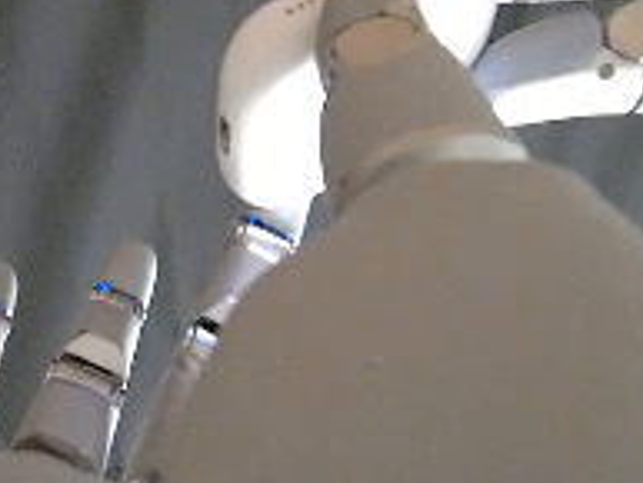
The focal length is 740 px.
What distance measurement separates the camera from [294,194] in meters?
0.15

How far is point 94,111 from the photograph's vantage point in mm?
611

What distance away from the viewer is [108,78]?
606 millimetres

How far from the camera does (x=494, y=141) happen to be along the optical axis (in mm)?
88

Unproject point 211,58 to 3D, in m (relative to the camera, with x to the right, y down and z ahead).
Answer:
(-0.097, -0.144, 0.640)

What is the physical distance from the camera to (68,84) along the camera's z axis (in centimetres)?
59.2

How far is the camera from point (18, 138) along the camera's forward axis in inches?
23.20

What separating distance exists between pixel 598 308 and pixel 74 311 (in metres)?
0.67

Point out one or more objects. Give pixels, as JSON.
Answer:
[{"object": "case", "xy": [308, 84]}]

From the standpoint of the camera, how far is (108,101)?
0.61 meters

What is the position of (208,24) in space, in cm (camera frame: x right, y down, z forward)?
(-9.8, -16.7, 62.6)

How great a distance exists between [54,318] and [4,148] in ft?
0.55

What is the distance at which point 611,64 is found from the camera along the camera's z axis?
165mm
